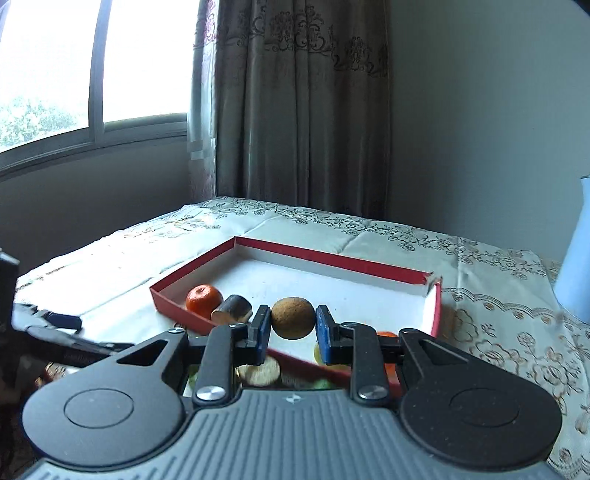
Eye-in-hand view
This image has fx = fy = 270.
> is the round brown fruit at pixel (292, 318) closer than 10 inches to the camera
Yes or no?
Yes
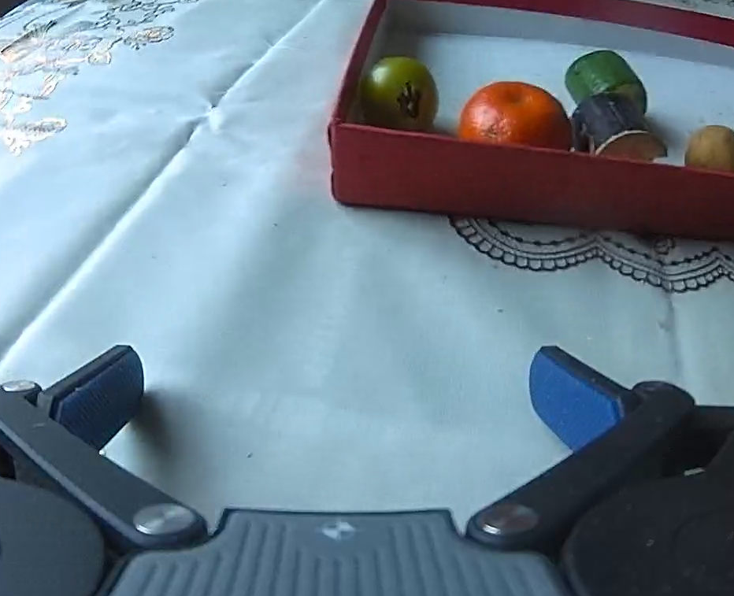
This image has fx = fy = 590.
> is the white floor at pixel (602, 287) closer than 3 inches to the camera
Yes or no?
No
